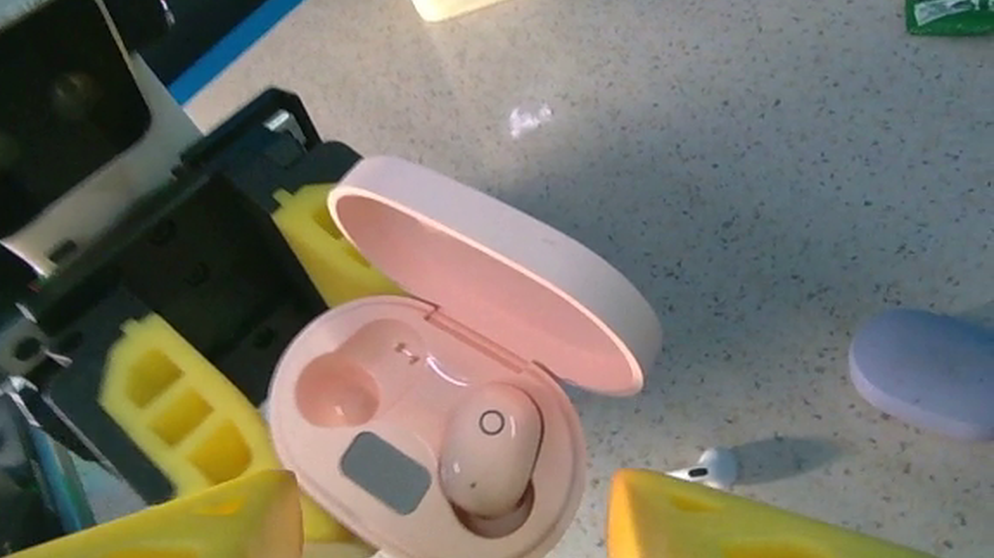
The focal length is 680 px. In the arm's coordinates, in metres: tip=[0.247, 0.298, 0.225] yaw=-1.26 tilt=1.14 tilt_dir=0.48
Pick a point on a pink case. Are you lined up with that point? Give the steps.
Pink case: pixel (426, 463)
Going straight down, the gripper lands at: (493, 537)
Offset right in the image ≈ -0.010 m
Offset up in the image ≈ 0.013 m
Image right, in the arm's axes = (cos(yaw), sin(yaw)) = (cos(-1.26), sin(-1.26)) = (0.306, -0.952)
Image up, in the arm's axes = (-sin(yaw), cos(yaw)) = (0.952, 0.306)
Move = offset right · image right + offset up · image up = -0.010 · (0.306, -0.952) + 0.013 · (0.952, 0.306) = (0.009, 0.013) m
New position = tip + move = (0.247, 0.298) + (0.009, 0.013) = (0.256, 0.311) m
Distance to move = √(0.009² + 0.013²) = 0.016 m
Lined up (within 0.02 m)? 0.016 < 0.02, so yes
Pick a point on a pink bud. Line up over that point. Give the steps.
Pink bud: pixel (491, 456)
Going straight down, the gripper lands at: (493, 537)
Offset right in the image ≈ 0.002 m
Offset up in the image ≈ 0.011 m
Image right, in the arm's axes = (cos(yaw), sin(yaw)) = (cos(-1.26), sin(-1.26)) = (0.306, -0.952)
Image up, in the arm's axes = (-sin(yaw), cos(yaw)) = (0.952, 0.306)
Move = offset right · image right + offset up · image up = 0.002 · (0.306, -0.952) + 0.011 · (0.952, 0.306) = (0.011, 0.001) m
New position = tip + move = (0.247, 0.298) + (0.011, 0.001) = (0.258, 0.299) m
Distance to move = √(0.011² + 0.001²) = 0.011 m
Already lined up (within 0.02 m)? 0.011 < 0.02, so yes
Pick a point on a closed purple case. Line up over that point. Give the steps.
Closed purple case: pixel (925, 374)
Going straight down, the gripper lands at: (493, 537)
Offset right in the image ≈ 0.118 m
Offset up in the image ≈ 0.086 m
Image right, in the arm's axes = (cos(yaw), sin(yaw)) = (cos(-1.26), sin(-1.26)) = (0.306, -0.952)
Image up, in the arm's axes = (-sin(yaw), cos(yaw)) = (0.952, 0.306)
Move = offset right · image right + offset up · image up = 0.118 · (0.306, -0.952) + 0.086 · (0.952, 0.306) = (0.118, -0.086) m
New position = tip + move = (0.247, 0.298) + (0.118, -0.086) = (0.365, 0.212) m
Distance to move = √(0.118² + (-0.086)²) = 0.146 m
Already lined up (within 0.02 m)? 0.146 ≥ 0.02, so no
